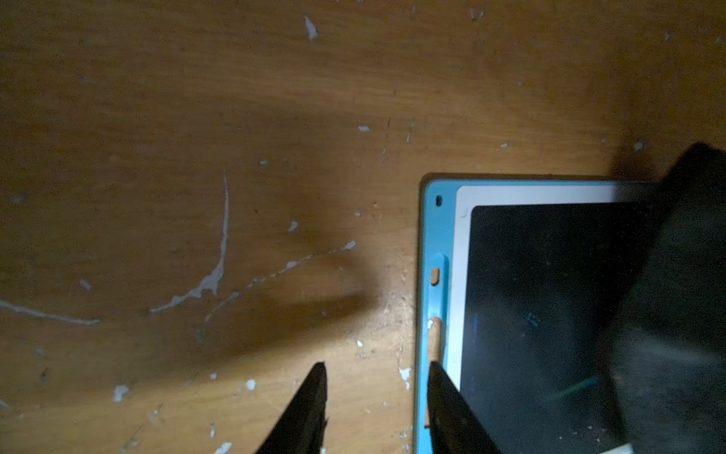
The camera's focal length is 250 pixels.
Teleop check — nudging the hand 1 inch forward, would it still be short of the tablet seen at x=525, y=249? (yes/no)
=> Yes.
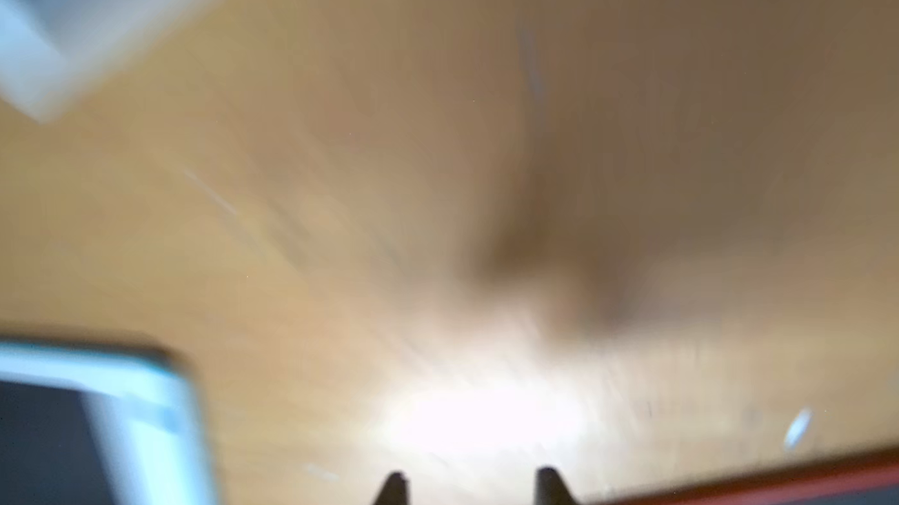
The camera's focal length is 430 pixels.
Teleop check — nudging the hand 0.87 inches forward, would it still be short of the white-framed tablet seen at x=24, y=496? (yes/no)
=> Yes.
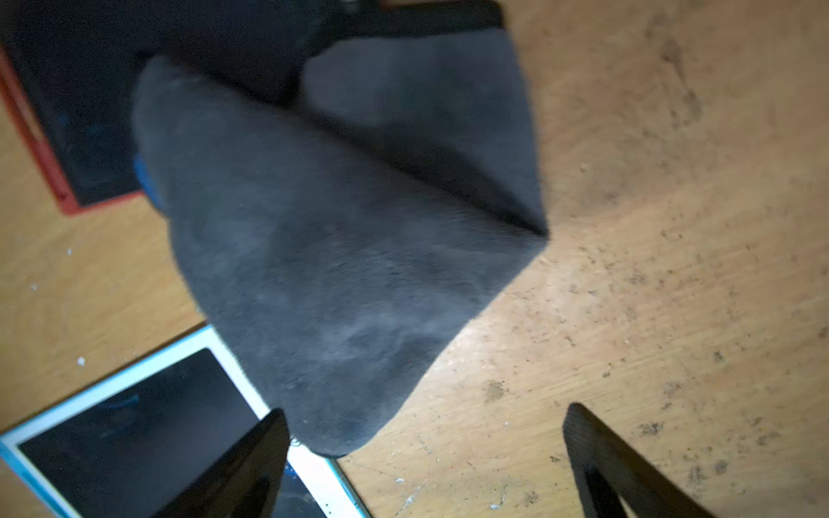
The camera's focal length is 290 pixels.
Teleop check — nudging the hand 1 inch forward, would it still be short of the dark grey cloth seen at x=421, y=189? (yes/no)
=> Yes.
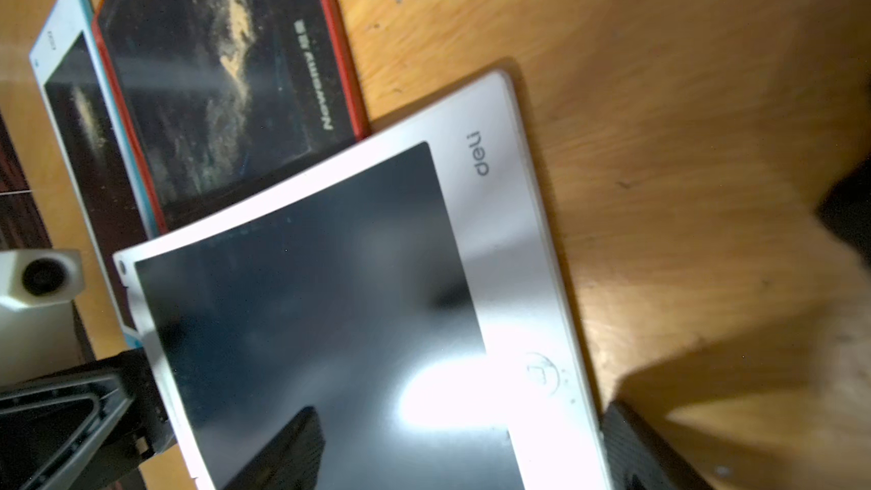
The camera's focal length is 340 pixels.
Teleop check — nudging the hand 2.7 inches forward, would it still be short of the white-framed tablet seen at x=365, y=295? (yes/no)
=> No.
